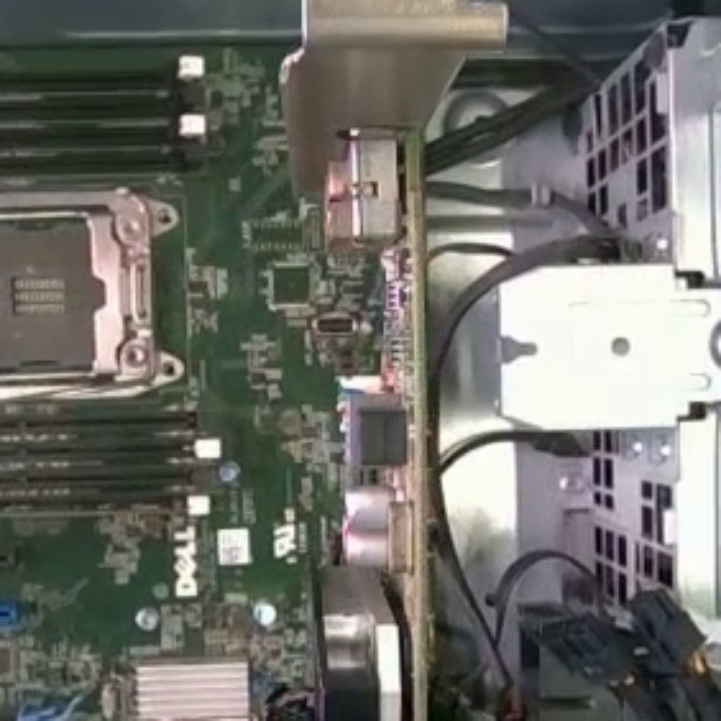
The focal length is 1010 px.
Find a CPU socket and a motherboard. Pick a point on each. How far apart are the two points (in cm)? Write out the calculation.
CPU socket: at (34, 282), depth ≈ 36.8 cm
Motherboard: at (11, 351), depth ≈ 36.8 cm
Offset in the image plane ≈ 2.7 cm
Depth offset = 36.8 − 36.8 = 0.0 cm
Total distance = √(offset in the image plane² + depth offset²) = √(2.7² + 0.0²) = 2.7 cm
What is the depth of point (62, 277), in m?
0.368
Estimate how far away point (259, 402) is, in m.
0.375
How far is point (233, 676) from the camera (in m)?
0.373
